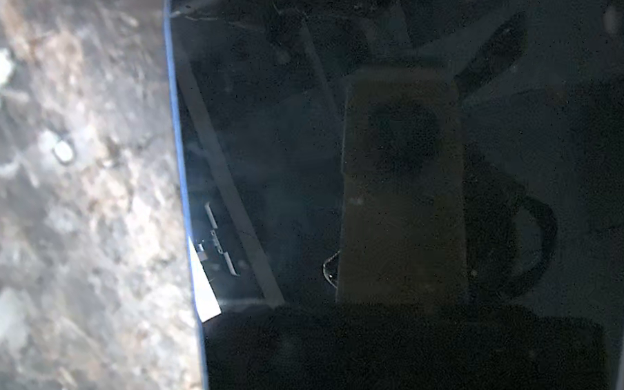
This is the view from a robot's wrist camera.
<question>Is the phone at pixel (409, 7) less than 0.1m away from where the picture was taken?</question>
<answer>Yes.</answer>
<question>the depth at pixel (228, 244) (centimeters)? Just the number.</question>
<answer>8.4</answer>
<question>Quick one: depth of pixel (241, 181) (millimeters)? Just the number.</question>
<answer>83</answer>
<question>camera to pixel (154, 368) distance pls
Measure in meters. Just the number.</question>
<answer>0.090</answer>
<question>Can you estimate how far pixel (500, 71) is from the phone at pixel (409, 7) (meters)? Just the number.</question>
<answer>0.017</answer>
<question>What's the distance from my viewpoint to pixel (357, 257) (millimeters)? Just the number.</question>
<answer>80</answer>
